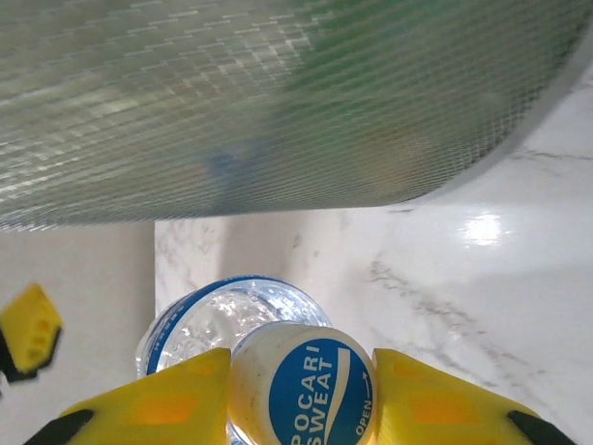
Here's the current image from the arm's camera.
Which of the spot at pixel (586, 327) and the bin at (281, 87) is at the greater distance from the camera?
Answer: the spot at pixel (586, 327)
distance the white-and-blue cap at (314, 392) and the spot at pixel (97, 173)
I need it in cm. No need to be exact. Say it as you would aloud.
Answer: seven centimetres
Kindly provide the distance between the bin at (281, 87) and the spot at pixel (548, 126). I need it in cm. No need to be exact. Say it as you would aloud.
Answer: eleven centimetres
